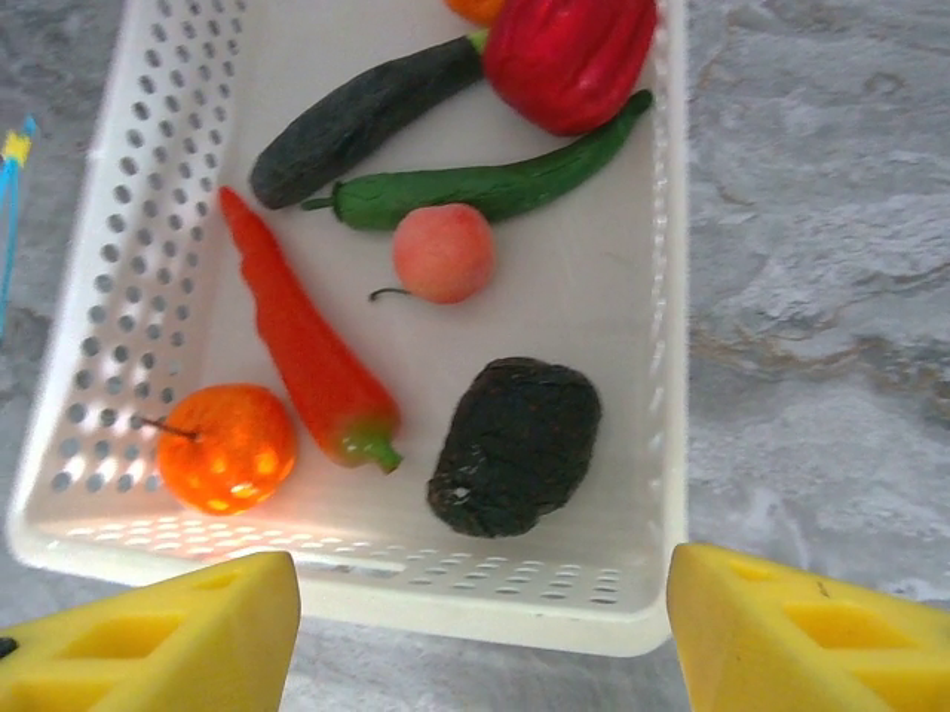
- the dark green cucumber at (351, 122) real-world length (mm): 143
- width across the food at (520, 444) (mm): 53
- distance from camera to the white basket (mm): 321
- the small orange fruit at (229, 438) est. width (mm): 60
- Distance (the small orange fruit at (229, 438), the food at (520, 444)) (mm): 133
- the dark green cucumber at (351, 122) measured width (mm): 33
